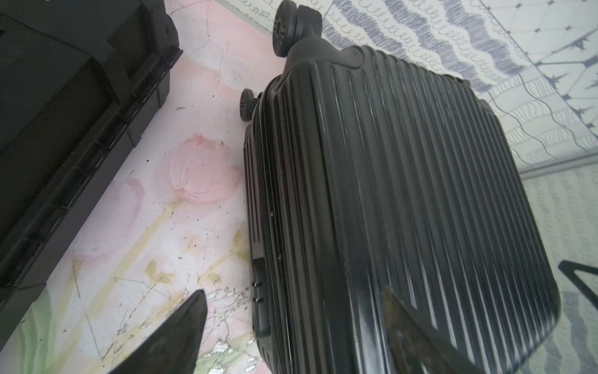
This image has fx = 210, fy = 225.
Is the suitcase at (401, 274) within 4.6 cm of the gripper's line of approach?
No
Identify whether the black toolbox at (90, 55) is left or right of the gripper in the image.
Left
Tell me whether the jaws would still fall short of the black toolbox at (90, 55) once pushed 6 cm along their axis.
Yes
Is the wheel at (244, 104) less than 40 cm from where the fingers end?
Yes
Along the approach direction, how far is the suitcase at (401, 274) past the fingertips? In cm, please.
4.5 cm
